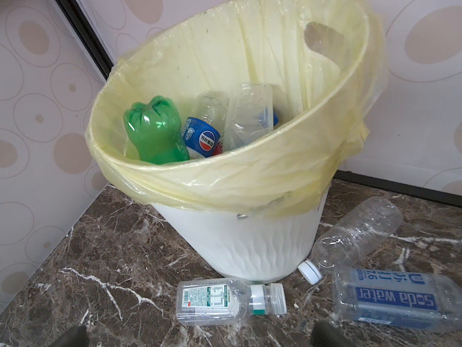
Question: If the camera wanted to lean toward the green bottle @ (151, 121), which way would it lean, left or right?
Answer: Left.

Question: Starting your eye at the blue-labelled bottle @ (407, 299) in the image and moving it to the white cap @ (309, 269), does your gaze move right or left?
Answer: Left.

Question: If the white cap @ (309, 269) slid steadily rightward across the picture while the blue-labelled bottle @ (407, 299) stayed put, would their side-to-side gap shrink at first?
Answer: Yes.

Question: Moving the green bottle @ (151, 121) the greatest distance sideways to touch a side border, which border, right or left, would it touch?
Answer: Right.

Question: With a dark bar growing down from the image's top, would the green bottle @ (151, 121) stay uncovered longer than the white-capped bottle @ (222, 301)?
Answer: No.

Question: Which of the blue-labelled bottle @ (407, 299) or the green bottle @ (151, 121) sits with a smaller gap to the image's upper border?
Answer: The green bottle.

